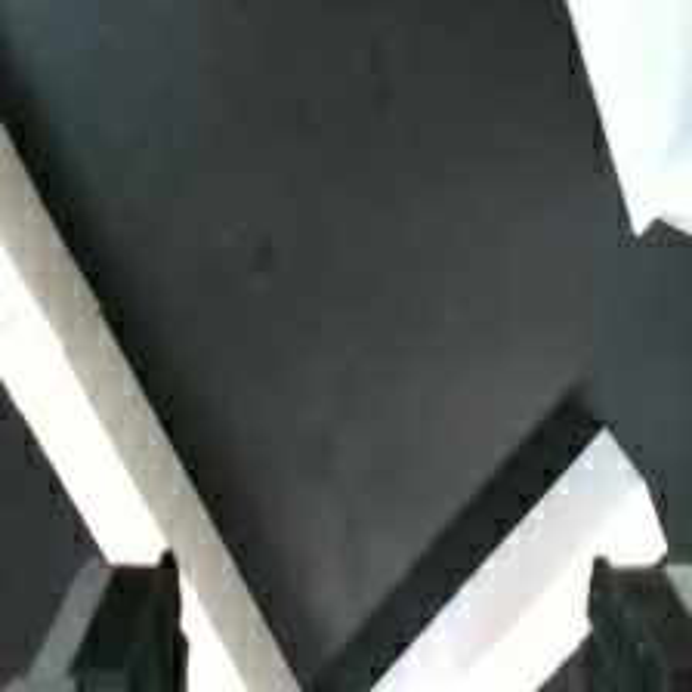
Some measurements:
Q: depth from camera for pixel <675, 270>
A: 0.202 m
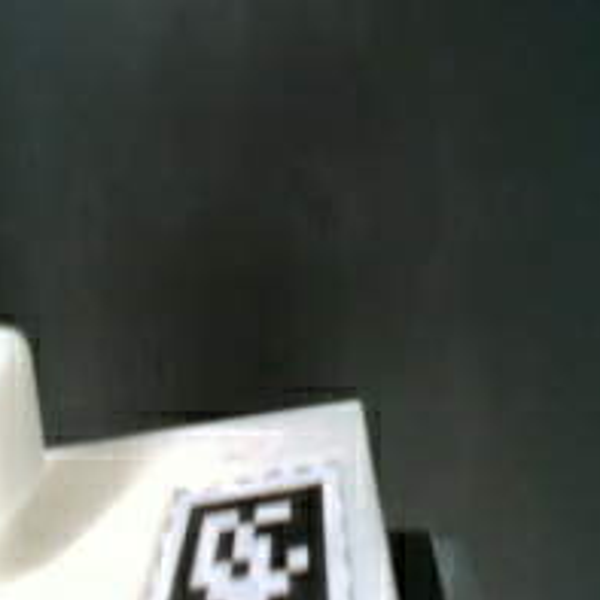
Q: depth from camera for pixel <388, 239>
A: 0.138 m
